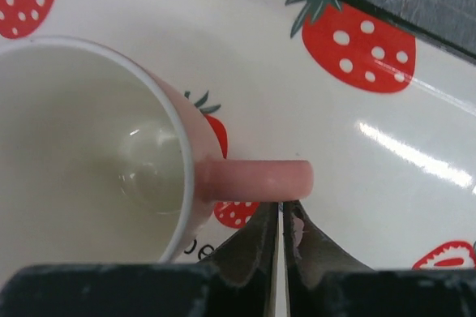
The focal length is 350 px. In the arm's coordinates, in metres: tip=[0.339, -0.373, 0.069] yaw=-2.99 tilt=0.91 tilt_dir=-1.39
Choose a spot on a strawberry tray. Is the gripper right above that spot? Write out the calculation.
Strawberry tray: at (455, 124)
Spot straight below the gripper: (284, 193)
Offset right in the picture ≈ 0.097 m
Offset up in the picture ≈ 0.038 m
Picture right, in the arm's axes = (cos(yaw), sin(yaw)) = (cos(-2.99), sin(-2.99)) = (-0.989, -0.151)
Picture up, in the arm's axes = (-sin(yaw), cos(yaw)) = (0.151, -0.989)
Move = offset right × picture right + offset up × picture up = 0.097 × (-0.989, -0.151) + 0.038 × (0.151, -0.989) = (-0.090, -0.052) m
Goal = tip + move = (0.339, -0.373) + (-0.090, -0.052) = (0.249, -0.425) m
Length of the move = √((-0.090)² + (-0.052)²) = 0.104 m
Lined up (within 0.02 m)? 0.104 ≥ 0.02, so no
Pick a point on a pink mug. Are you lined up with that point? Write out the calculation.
Pink mug: at (57, 165)
Spot straight below the gripper: (284, 193)
Offset right in the picture ≈ -0.093 m
Offset up in the picture ≈ 0.016 m
Picture right, in the arm's axes = (cos(yaw), sin(yaw)) = (cos(-2.99), sin(-2.99)) = (-0.989, -0.151)
Picture up, in the arm's axes = (-sin(yaw), cos(yaw)) = (0.151, -0.989)
Move = offset right × picture right + offset up × picture up = -0.093 × (-0.989, -0.151) + 0.016 × (0.151, -0.989) = (0.094, -0.002) m
Goal = tip + move = (0.339, -0.373) + (0.094, -0.002) = (0.433, -0.375) m
Length of the move = √(0.094² + (-0.002)²) = 0.094 m
Lined up (within 0.02 m)? 0.094 ≥ 0.02, so no
